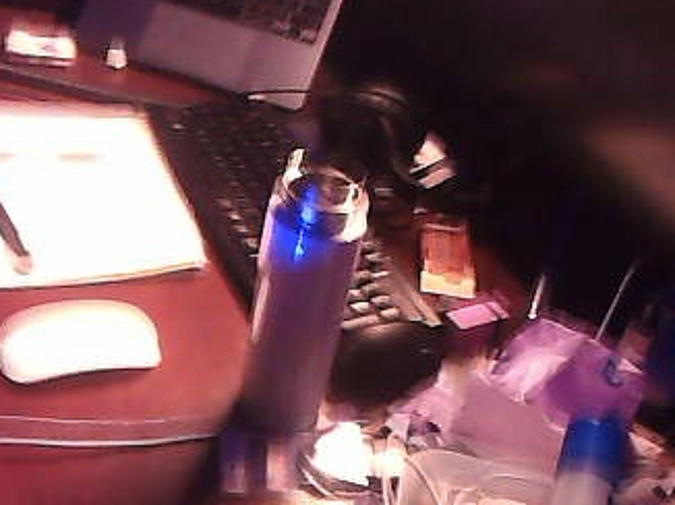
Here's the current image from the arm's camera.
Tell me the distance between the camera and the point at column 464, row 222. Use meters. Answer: 1.01 metres
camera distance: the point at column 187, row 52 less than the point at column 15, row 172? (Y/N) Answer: N
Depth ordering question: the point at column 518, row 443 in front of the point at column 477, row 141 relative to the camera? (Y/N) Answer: Y
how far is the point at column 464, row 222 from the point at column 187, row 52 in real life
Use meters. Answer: 0.45 metres
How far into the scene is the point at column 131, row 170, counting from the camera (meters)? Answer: 1.00 metres
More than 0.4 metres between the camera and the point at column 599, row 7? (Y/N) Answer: Y
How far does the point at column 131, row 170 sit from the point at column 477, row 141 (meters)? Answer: 0.37 metres
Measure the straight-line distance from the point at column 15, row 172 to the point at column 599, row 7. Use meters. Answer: 0.58 metres
